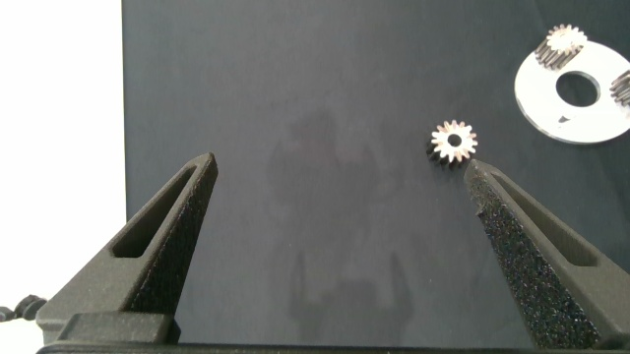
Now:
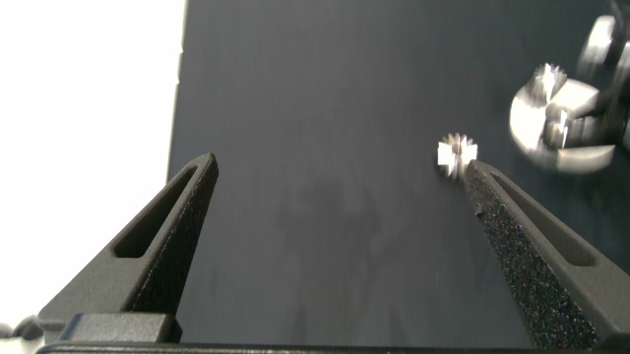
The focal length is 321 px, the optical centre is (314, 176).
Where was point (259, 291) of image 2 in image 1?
[239, 308]
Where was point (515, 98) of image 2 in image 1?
[521, 67]
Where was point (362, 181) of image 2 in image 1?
[347, 177]
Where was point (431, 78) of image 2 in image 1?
[424, 44]
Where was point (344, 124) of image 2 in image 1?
[323, 107]
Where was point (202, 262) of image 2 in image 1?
hidden
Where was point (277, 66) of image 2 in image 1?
[241, 35]
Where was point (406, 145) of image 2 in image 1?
[395, 131]
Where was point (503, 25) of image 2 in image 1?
out of view
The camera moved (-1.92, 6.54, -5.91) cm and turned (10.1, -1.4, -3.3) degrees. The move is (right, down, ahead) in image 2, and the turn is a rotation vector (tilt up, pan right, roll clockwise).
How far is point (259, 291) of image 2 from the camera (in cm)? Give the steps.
Same point in image 1: (239, 308)
Lens distortion: small
With the camera's turn undone = (239, 308) rotated by (-10.1, 1.4, 3.3) degrees = (231, 374)
Parallax in y = 374 - 291 = 83 px
Pixels from centre = 374 - 176 = 198 px
Depth = (focal length · move down - pixels from centre · move ahead) / parallax = (321 · 6.54 - 198 · (-5.91)) / 83 = (2099.34 - (-1170.18)) / 83 = 3269.52 / 83 = 39.4 cm
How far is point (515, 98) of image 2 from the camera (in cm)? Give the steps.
Same point in image 1: (521, 67)
Lens distortion: small
With the camera's turn undone = (521, 67) rotated by (-10.1, 1.4, 3.3) degrees = (528, 138)
Parallax in y = 138 - 98 = 40 px
Pixels from centre = 138 - 176 = -38 px
Depth = (focal length · move down - pixels from centre · move ahead) / parallax = (321 · 6.54 - (-38) · (-5.91)) / 40 = (2099.34 - 224.58) / 40 = 1874.76 / 40 = 46.9 cm
